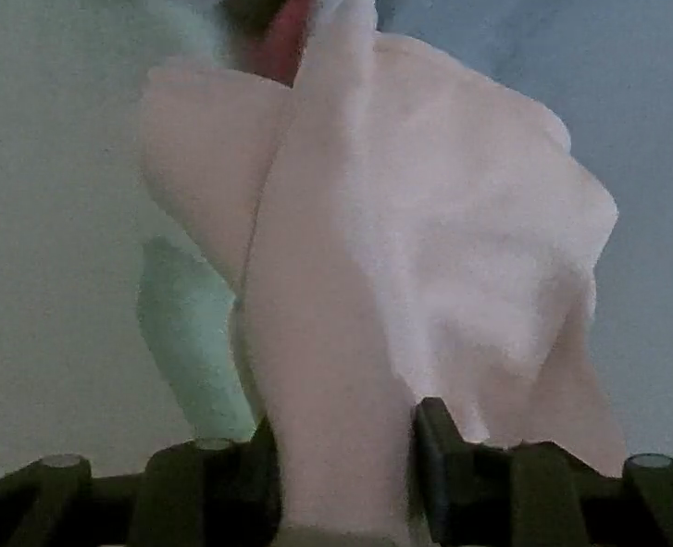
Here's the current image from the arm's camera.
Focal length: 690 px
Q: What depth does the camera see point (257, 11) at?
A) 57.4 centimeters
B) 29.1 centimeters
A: A
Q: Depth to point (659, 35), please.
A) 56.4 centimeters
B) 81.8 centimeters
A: A
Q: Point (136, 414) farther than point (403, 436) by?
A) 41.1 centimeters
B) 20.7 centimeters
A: B
